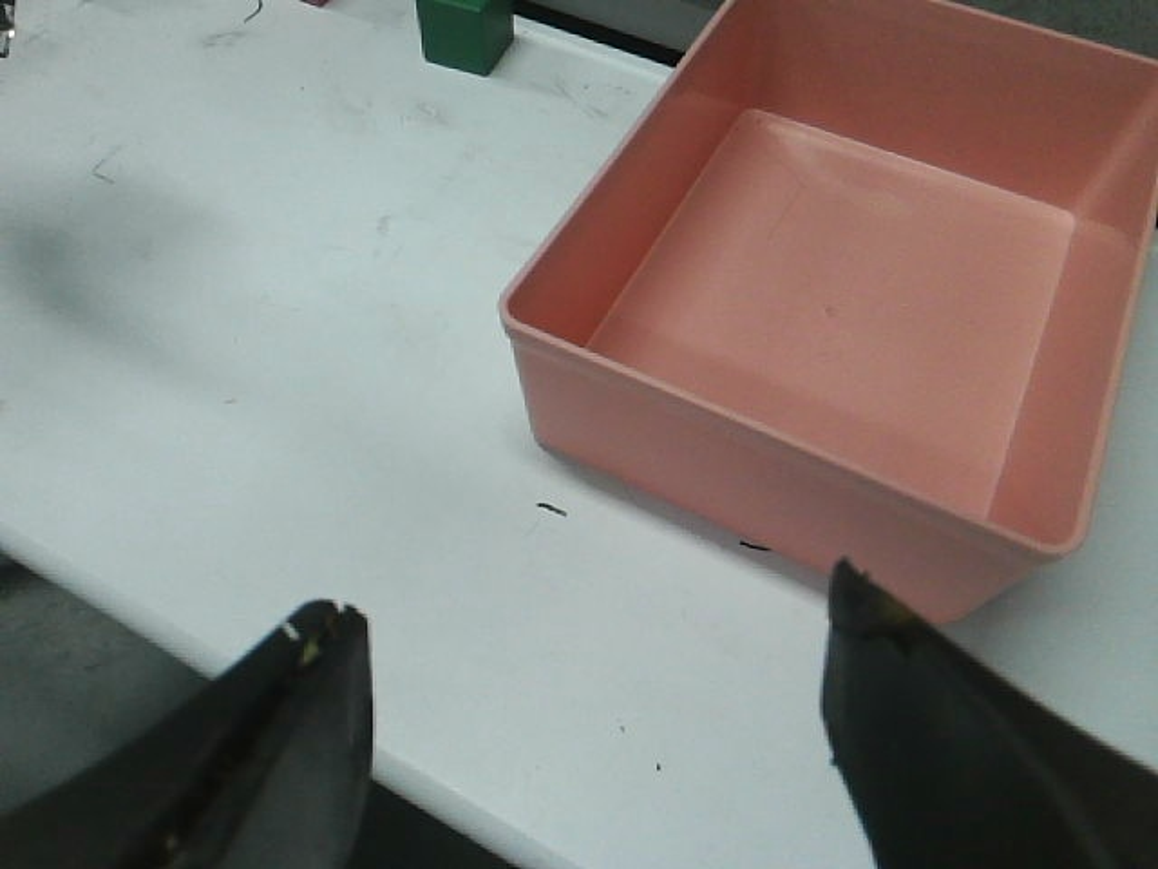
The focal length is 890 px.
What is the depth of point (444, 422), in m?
0.460
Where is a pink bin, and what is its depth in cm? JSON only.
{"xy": [825, 315], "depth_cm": 49.9}
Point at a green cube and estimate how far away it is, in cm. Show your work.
Position in the image: (467, 35)
Endpoints: (422, 38), (512, 38)
Size in the image = 512 - 422 = 90 px
Physical size ≈ 6.3 cm
Distance from the camera = focal length * physical size / size in the image = 890 * 6.3 / 90 = 62.3 cm
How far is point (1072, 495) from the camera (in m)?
0.337
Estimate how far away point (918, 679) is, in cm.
8.7
